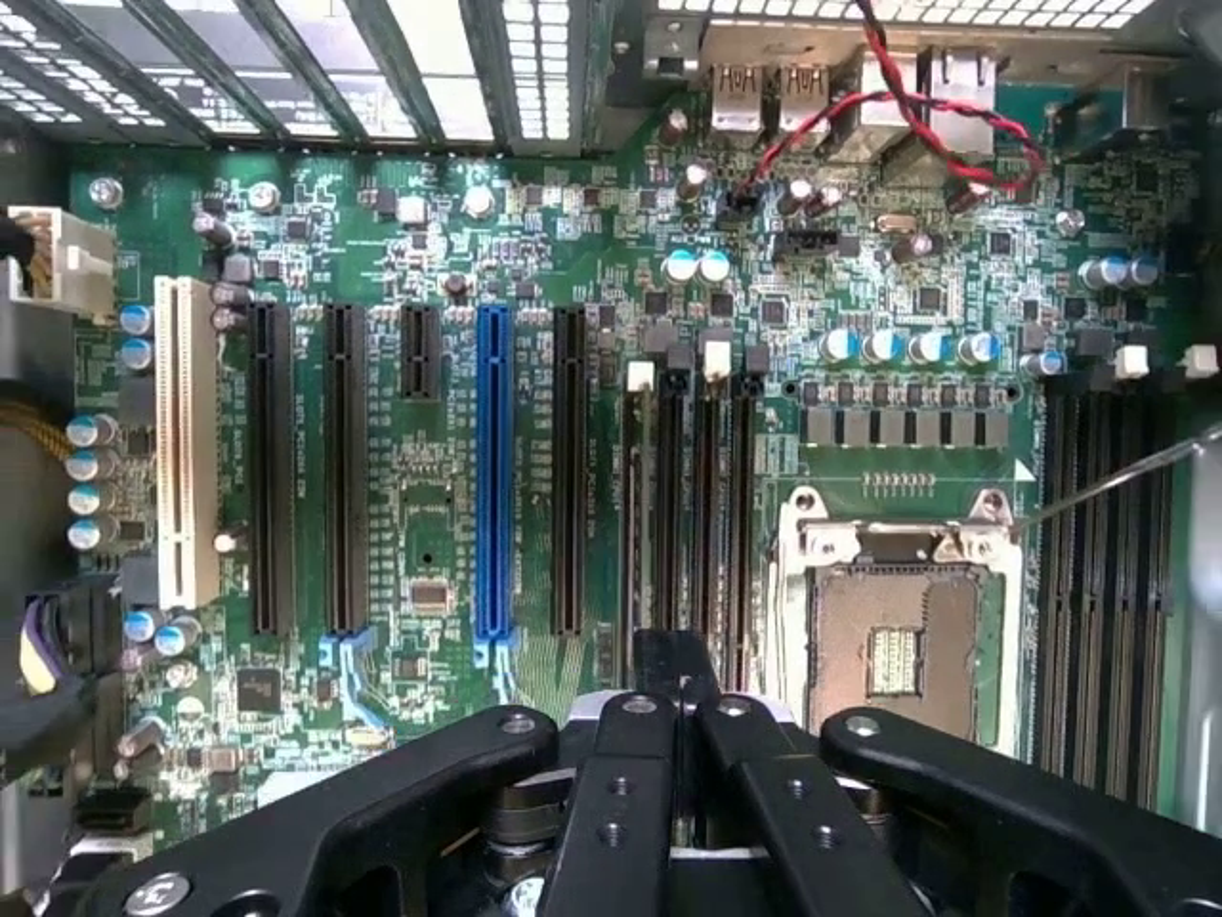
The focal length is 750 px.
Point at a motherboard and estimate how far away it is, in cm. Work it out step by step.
Location: (464, 421)
Edges: (79, 499), (1047, 416)
Apparent span = √((1047 - 79)² + (499 - 416)²) = 972 px
True span ≈ 27.1 cm
Depth = focal length · true span / apparent span = 750 · 27.1 / 972 = 20.9 cm
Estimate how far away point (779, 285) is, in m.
0.213
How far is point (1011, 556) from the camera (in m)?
0.220
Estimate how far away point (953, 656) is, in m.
0.220
